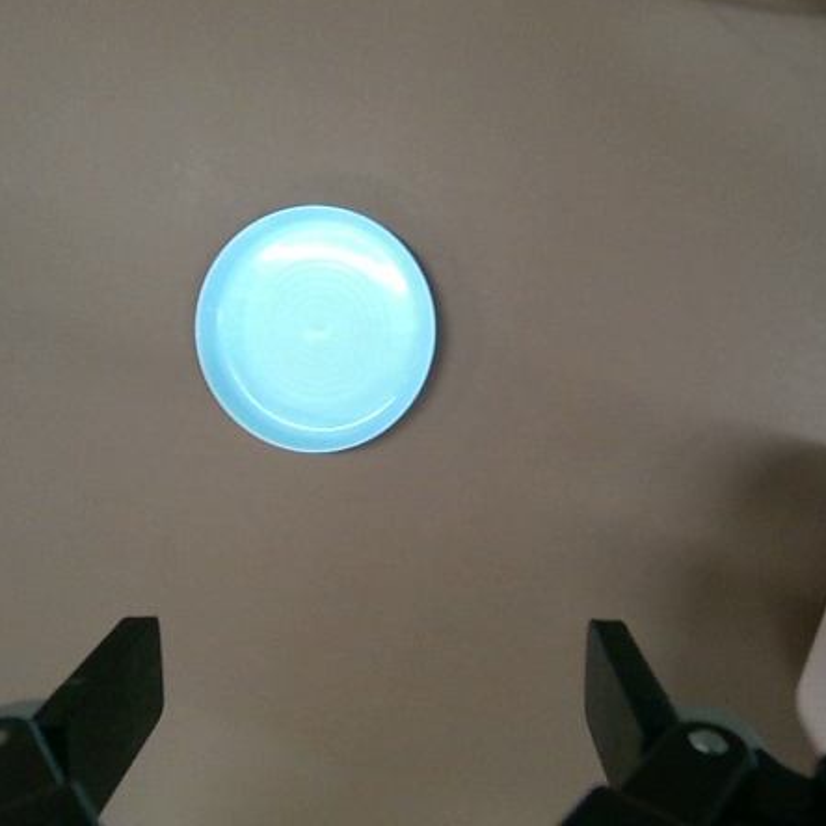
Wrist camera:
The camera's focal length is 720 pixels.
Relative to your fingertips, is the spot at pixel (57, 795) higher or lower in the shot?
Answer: lower
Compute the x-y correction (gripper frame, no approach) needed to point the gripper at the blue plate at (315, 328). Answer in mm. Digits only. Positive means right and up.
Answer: (-69, 73)
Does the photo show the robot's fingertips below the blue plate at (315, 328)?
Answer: yes
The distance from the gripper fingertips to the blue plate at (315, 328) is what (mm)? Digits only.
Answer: 407
